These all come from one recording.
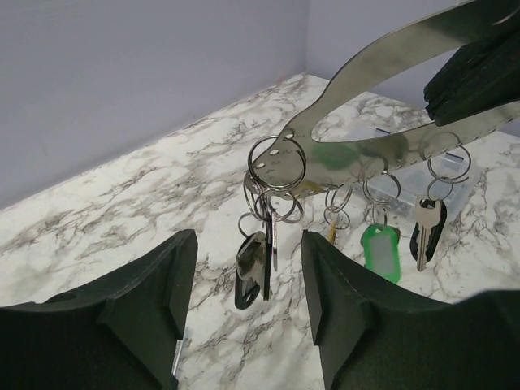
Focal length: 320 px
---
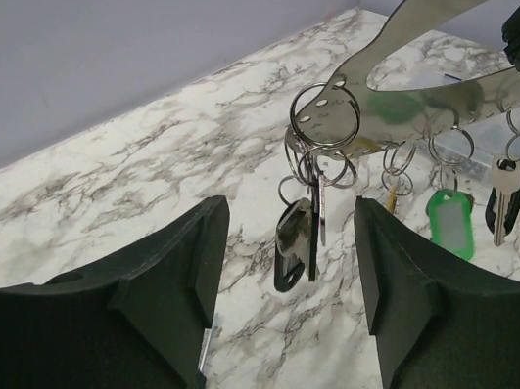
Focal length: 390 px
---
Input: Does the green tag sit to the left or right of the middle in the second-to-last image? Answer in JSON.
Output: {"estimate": "right"}
